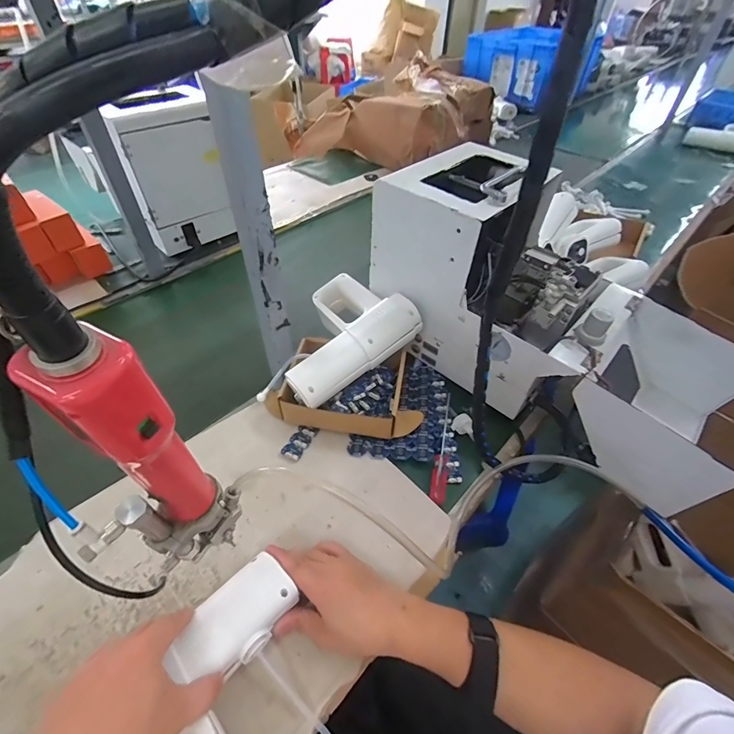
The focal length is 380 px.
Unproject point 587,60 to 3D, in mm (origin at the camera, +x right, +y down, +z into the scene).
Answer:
(1004, -1398, 1749)

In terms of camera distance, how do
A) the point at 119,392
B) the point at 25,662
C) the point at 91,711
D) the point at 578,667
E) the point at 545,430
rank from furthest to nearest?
the point at 545,430 → the point at 25,662 → the point at 578,667 → the point at 91,711 → the point at 119,392

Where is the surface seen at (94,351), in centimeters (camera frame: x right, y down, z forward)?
(-10.2, -0.6, 14.3)

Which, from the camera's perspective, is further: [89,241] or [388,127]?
[388,127]

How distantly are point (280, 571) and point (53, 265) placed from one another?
0.798 m

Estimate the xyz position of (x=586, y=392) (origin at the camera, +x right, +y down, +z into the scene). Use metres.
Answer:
(0.261, 0.031, 0.456)

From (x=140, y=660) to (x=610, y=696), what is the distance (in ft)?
1.256

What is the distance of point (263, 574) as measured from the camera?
382mm

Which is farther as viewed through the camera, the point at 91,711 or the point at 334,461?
the point at 334,461

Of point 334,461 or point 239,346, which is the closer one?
point 334,461

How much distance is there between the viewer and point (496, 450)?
0.612 metres

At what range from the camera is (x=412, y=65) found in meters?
1.171

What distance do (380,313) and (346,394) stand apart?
128 mm

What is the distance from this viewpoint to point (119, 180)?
0.663m

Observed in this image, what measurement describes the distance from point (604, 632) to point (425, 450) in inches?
15.63

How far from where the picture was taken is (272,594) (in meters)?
0.370

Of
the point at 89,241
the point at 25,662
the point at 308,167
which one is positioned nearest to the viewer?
the point at 25,662

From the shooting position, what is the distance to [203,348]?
0.865 meters

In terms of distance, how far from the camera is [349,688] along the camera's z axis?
370 millimetres

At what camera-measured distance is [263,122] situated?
6.656 ft

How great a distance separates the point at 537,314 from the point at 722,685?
500 mm

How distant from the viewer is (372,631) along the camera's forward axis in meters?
0.362

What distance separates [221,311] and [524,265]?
652mm
